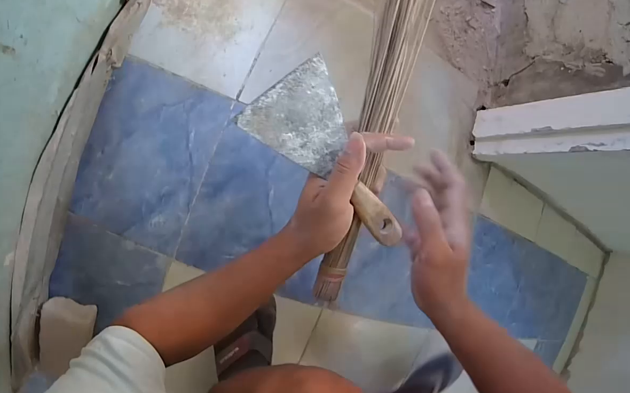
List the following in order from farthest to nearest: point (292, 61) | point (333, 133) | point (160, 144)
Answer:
1. point (292, 61)
2. point (160, 144)
3. point (333, 133)

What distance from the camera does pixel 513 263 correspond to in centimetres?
79.7

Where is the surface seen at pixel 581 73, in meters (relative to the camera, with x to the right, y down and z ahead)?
(0.539, -0.225, 0.458)

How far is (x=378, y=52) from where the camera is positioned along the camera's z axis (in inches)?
11.95

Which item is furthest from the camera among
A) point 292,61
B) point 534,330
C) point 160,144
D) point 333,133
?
point 534,330

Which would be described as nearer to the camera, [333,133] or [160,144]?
[333,133]

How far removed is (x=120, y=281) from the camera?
49.8cm

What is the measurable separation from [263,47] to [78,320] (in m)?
0.582

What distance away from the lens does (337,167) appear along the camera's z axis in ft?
0.941

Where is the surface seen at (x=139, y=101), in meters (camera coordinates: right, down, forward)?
(-0.301, -0.158, 0.487)

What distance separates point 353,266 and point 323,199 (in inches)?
14.99

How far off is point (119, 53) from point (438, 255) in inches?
21.22

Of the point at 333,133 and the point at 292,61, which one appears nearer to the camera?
the point at 333,133

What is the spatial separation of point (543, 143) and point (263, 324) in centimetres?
61.3

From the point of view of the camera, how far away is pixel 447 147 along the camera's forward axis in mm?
686

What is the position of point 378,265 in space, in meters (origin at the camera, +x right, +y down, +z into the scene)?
(0.129, 0.140, 0.646)

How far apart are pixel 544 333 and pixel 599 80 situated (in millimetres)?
921

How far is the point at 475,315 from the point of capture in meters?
0.280

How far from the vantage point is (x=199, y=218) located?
54.0 centimetres

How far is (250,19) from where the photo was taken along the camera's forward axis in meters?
0.534

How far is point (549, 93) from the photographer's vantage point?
0.532m

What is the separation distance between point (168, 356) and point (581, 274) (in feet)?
4.547
